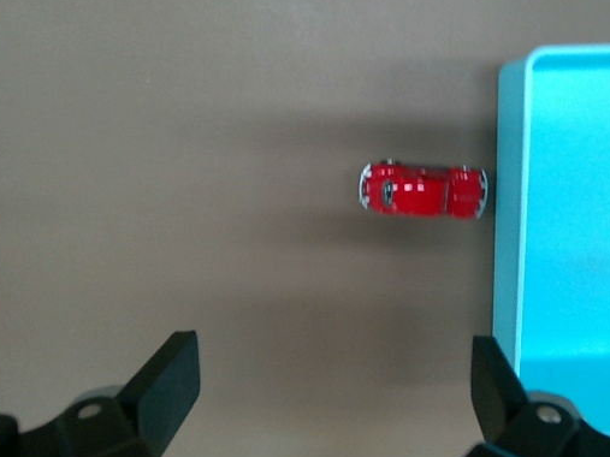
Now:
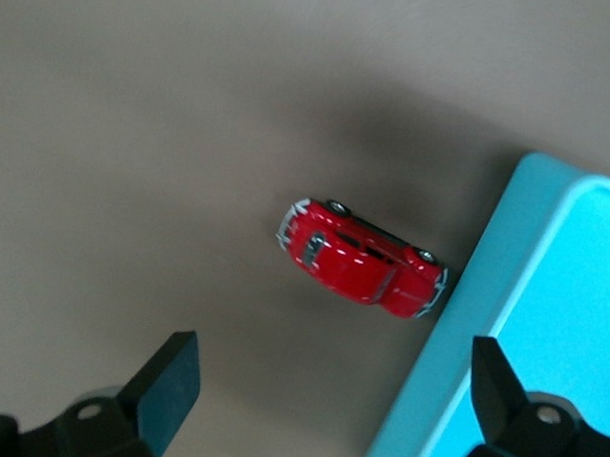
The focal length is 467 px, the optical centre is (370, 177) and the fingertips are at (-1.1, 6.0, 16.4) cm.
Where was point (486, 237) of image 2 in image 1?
[499, 139]
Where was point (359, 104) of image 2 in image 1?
[373, 87]
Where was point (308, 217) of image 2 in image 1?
[374, 176]
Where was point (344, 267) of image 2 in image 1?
[414, 197]
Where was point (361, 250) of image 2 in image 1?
[419, 182]
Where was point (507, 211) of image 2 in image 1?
[503, 113]
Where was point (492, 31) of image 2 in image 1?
out of view
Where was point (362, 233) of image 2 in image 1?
[415, 170]
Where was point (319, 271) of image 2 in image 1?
[397, 208]
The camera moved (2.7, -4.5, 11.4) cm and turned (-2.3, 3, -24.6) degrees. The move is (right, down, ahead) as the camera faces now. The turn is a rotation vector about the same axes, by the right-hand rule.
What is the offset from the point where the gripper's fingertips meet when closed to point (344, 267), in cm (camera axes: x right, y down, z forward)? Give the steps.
Same point in image 1: (414, 197)
Lens distortion: small
With the camera's turn undone = (414, 197) rotated by (2.3, -3, 24.6) degrees = (382, 190)
Shift in y = 190 - 267 = -77 px
Pixels from centre = 190 - 177 = 13 px
Depth = (focal length · move down - pixels from centre · move ahead) / shift = (467 · (-4.5) - 13 · 11.4) / (-77) = (-2101.5 - 148.2) / (-77) = -2249.7 / (-77) = 29.2 cm
Right of the camera = (x - centre x) · depth / focal length = (344 - 370) · 29.2 / 467 = -1.6 cm
Down from the camera = (y - centre y) · depth / focal length = (267 - 177) · 29.2 / 467 = 5.6 cm
From the fingertips = (right, down, depth) - fingertips = (-1.6, 5.6, 29.2) - (-1.1, 6.0, 16.4) = (-0.5, -0.4, 12.8) cm
Would the fingertips close on that exact spot? no
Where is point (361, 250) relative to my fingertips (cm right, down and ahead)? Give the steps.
Same point in image 1: (419, 182)
Lens distortion: small
With the camera's turn undone = (419, 182) rotated by (2.3, -3, 24.6) degrees = (393, 179)
Shift in y = 179 - 250 = -71 px
Pixels from centre = 179 - 177 = 2 px
Depth = (focal length · move down - pixels from centre · move ahead) / shift = (467 · (-4.5) - 2 · 11.4) / (-71) = (-2101.5 - 22.8) / (-71) = -2124.3 / (-71) = 29.9 cm
Right of the camera = (x - centre x) · depth / focal length = (361 - 370) · 29.9 / 467 = -0.6 cm
Down from the camera = (y - centre y) · depth / focal length = (250 - 177) · 29.9 / 467 = 4.7 cm
From the fingertips = (right, down, depth) - fingertips = (-0.6, 4.7, 29.9) - (-1.1, 6.0, 16.4) = (0.5, -1.3, 13.5) cm
Would the fingertips close on that exact spot? no
